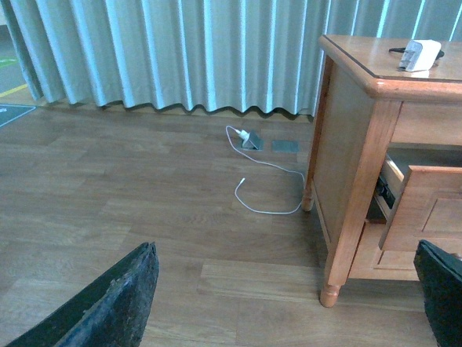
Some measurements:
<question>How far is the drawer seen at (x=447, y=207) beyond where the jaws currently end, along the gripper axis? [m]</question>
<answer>0.289 m.</answer>
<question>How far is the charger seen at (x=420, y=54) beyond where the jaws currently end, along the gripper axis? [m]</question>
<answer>0.370 m.</answer>
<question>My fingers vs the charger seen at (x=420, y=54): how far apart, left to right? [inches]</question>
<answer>8.5 in to the right.</answer>
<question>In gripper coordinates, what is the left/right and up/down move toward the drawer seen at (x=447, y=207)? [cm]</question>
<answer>26.7 cm to the right, then 16.6 cm down.</answer>
